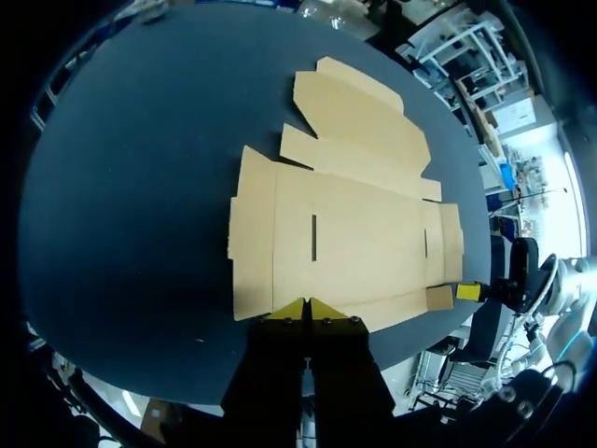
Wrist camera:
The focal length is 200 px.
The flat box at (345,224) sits 8.2 inches from the camera.
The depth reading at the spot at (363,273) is 8.3 inches.
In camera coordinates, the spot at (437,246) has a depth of 11.0 inches.
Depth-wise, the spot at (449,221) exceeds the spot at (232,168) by 4.5 inches.
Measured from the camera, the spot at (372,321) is 8.0 inches away.
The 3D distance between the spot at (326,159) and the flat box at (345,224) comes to 3.0 inches.
